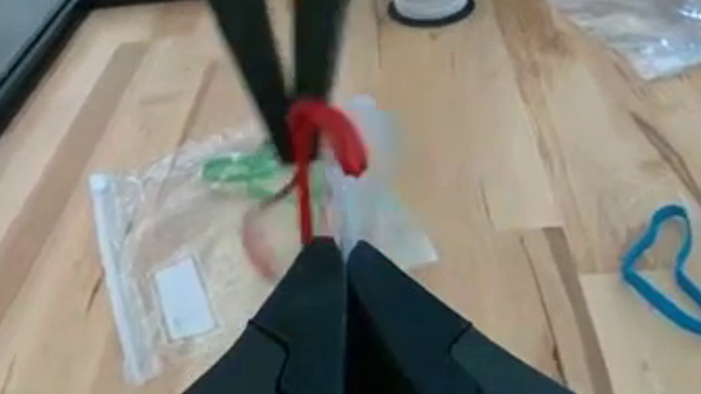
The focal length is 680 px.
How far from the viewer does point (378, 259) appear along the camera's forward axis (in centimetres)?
9.6

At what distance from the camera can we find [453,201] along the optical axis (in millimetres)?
366

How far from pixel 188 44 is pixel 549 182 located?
309 millimetres

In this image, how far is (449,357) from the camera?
0.07 meters

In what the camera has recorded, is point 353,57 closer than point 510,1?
Yes

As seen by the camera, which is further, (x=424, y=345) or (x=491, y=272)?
(x=491, y=272)

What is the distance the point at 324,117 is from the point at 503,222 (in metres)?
0.22

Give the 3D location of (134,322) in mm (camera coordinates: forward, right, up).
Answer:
(319, -104, -60)

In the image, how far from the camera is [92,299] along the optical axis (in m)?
0.33

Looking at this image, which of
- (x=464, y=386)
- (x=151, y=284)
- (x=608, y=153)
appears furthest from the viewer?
(x=608, y=153)

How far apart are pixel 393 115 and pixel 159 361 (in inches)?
8.35

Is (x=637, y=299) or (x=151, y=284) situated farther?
(x=151, y=284)

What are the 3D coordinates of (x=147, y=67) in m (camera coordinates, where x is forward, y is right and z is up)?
(0.514, -0.160, 0.102)

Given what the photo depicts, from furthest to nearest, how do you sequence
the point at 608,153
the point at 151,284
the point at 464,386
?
1. the point at 608,153
2. the point at 151,284
3. the point at 464,386

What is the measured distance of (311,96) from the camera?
158 millimetres

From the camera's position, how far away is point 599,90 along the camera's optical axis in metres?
0.43

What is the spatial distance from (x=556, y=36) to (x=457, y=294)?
24.8 centimetres

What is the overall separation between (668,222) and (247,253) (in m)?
0.21

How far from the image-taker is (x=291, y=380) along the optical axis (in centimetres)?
6.2

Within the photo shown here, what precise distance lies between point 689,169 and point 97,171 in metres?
0.34

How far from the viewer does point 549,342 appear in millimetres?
295

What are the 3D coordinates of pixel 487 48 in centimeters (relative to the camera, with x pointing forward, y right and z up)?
(48.1, 9.5, 10.4)

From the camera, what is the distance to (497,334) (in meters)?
0.30
